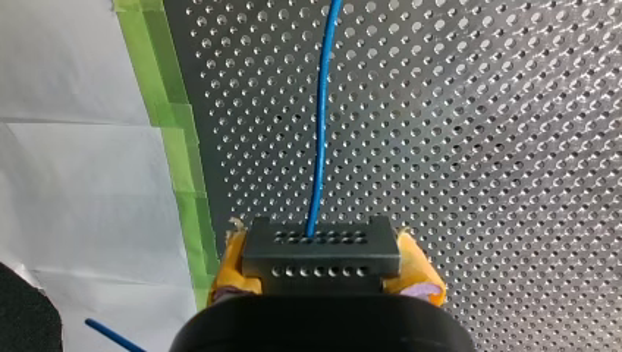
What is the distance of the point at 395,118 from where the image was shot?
44.2 centimetres

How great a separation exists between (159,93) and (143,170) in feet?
0.347

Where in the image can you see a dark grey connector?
(320, 244)

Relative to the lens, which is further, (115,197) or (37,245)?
(37,245)

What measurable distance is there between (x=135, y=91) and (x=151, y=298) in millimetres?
310

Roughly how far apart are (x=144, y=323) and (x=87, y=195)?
0.716ft

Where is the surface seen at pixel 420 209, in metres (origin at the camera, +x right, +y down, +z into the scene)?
(0.119, 0.023, 0.489)

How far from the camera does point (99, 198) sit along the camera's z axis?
565 millimetres

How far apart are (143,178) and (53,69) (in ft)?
0.485

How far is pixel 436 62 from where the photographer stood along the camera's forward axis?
0.409 meters

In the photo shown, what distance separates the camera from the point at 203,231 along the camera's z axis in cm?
55.2

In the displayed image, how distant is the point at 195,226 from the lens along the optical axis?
550 mm

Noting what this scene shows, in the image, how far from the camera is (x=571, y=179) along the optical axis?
446 millimetres

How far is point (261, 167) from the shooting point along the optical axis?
1.619 ft

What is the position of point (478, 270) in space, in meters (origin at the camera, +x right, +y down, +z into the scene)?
(0.194, 0.096, 0.518)

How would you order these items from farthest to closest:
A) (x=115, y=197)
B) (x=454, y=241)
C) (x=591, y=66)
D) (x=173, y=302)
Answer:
(x=173, y=302)
(x=115, y=197)
(x=454, y=241)
(x=591, y=66)

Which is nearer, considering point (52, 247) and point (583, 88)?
point (583, 88)

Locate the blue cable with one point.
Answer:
[320,123]

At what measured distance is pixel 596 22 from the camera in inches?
14.71
